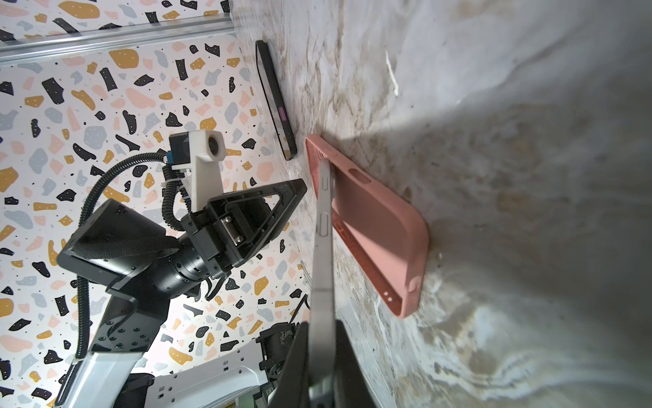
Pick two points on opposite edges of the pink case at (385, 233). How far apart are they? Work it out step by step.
Physical size ~ 12.8 cm
Opposite edges: (320, 137), (421, 286)
Apparent size = sqrt((421 - 320)**2 + (286 - 137)**2) = 180 px
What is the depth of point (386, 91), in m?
0.104
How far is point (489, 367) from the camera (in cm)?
9.2
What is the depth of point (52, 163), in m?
0.605
